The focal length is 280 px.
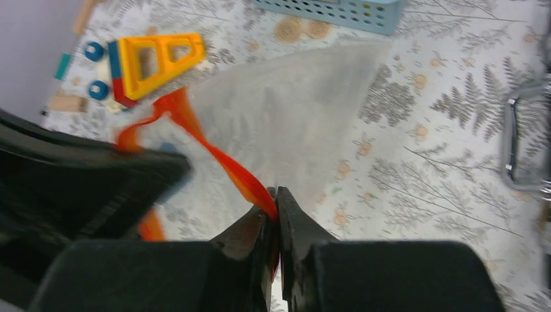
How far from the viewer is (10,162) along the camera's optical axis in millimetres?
113

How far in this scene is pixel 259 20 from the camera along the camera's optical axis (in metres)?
0.391

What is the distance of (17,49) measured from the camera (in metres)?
0.504

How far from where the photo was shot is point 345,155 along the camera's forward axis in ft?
1.093

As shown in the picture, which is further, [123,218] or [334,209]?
[334,209]

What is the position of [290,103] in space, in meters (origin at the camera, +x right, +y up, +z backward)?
(0.015, 0.072, -0.363)

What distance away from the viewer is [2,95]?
51.2 centimetres

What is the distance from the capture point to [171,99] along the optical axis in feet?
1.392

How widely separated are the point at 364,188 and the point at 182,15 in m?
0.375

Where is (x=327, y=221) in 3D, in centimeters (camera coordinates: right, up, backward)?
(5.8, -7.4, -33.1)

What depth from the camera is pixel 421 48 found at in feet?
1.049

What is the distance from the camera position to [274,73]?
374mm

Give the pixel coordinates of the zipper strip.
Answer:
(223,159)

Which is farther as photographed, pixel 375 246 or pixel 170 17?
pixel 170 17

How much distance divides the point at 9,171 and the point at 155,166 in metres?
0.064

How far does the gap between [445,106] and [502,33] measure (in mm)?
95

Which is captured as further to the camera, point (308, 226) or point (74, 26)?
point (74, 26)

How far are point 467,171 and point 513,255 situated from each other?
8.9cm

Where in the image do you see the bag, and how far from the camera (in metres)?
[286,110], 0.363 metres
